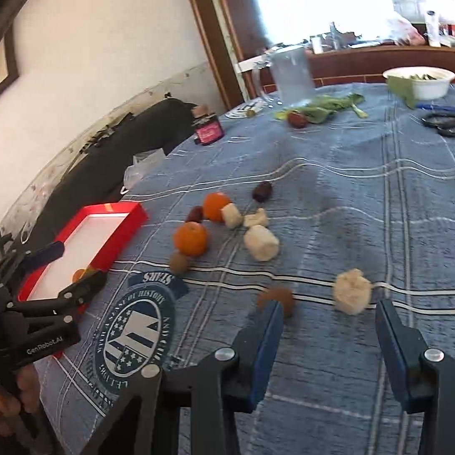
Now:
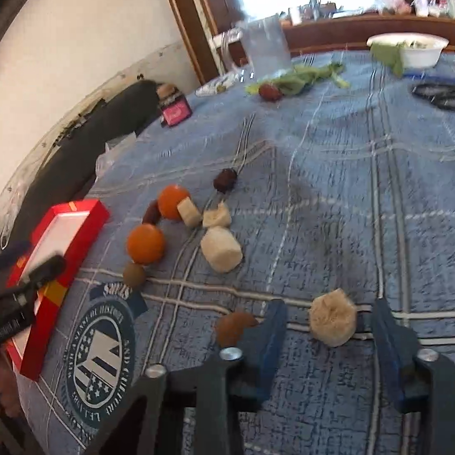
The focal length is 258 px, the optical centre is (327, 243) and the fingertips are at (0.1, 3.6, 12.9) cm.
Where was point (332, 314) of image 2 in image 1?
[352, 286]
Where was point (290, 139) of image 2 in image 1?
[317, 160]
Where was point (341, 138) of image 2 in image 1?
[360, 161]
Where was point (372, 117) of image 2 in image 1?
[386, 143]
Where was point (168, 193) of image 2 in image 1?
[212, 198]
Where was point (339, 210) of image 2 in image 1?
[358, 216]
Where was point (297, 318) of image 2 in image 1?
[322, 294]
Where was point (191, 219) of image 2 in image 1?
[234, 221]
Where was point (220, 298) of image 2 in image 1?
[259, 280]
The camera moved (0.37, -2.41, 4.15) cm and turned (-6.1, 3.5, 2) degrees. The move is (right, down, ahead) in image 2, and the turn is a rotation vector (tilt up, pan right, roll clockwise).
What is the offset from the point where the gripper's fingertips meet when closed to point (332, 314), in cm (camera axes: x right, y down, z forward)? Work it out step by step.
In image 1: (352, 286)
Lens distortion: small
Corrected for the turn = (352, 286) rotated by (6.1, -3.5, -2) degrees = (337, 257)
Shift in y = 257 - 314 = -57 px
Pixels from centre = 257 - 243 = 14 px
Depth = (focal length × move down - pixels from centre × move ahead) / shift = (258 × (-2.41) - 14 × 4.15) / (-57) = (-621.78 - 58.1) / (-57) = -679.88 / (-57) = 11.9 cm
Right of the camera = (x - centre x) × depth / focal length = (332 - 327) × 11.9 / 258 = 0.2 cm
Down from the camera = (y - centre y) × depth / focal length = (314 - 243) × 11.9 / 258 = 3.3 cm
Offset = (right, down, depth) - fingertips = (0.2, 3.3, 11.9) - (0.1, 3.6, 12.9) = (0.1, -0.3, -1.0) cm
Would the fingertips close on that exact spot? yes
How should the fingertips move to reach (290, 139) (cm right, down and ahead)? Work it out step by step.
In image 1: (317, 160)
Lens distortion: too large to triangulate
Depth ≈ 23.3 cm
Right of the camera ≈ -3.5 cm
Down from the camera ≈ -10.0 cm
Offset = (right, down, depth) - fingertips = (-3.5, -10.0, 23.3) - (0.1, 3.6, 12.9) = (-3.6, -13.6, 10.4) cm
Would the fingertips close on that exact spot? no
